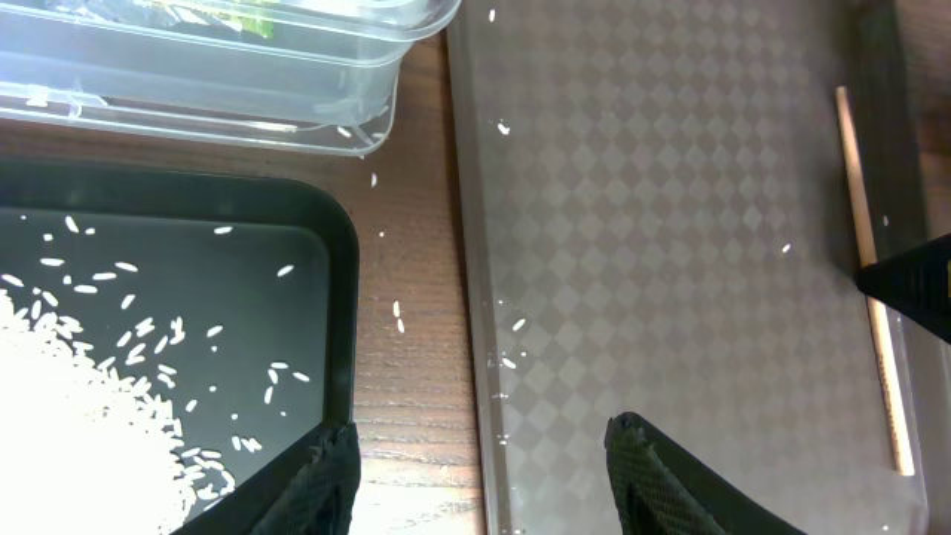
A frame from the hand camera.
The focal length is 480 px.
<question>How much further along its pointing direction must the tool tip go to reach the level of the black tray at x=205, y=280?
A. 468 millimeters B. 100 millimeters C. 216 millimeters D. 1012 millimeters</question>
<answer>B.</answer>
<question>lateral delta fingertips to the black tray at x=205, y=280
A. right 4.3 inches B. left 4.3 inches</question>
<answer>B.</answer>
